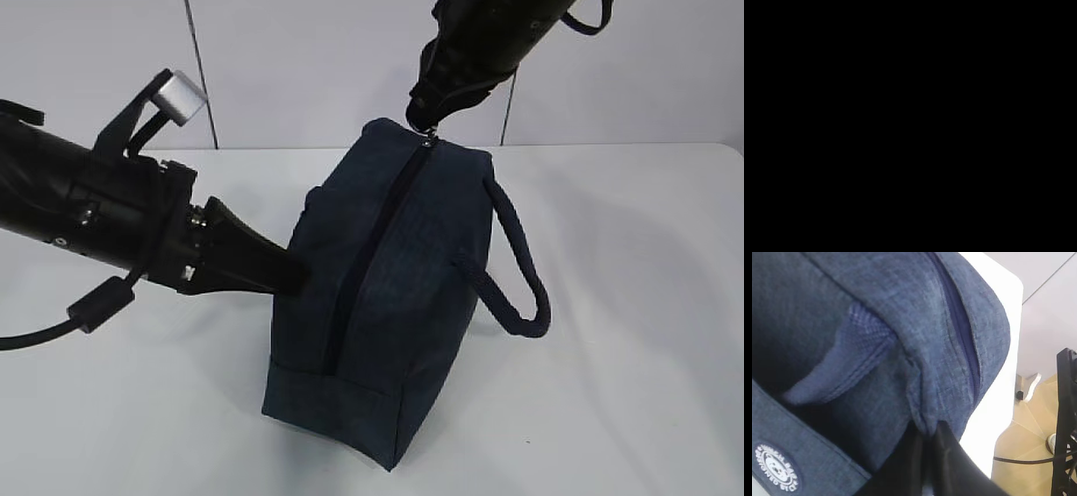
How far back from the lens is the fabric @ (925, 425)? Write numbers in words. One hundred millimetres
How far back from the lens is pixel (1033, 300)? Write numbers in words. One thousand one hundred twelve millimetres
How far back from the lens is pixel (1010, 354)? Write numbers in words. Four hundred ninety-two millimetres
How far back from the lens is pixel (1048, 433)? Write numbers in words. One thousand four hundred sixty-one millimetres
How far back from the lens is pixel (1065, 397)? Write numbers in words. Four hundred sixty-five millimetres
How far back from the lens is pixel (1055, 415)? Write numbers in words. One thousand five hundred fifty-two millimetres
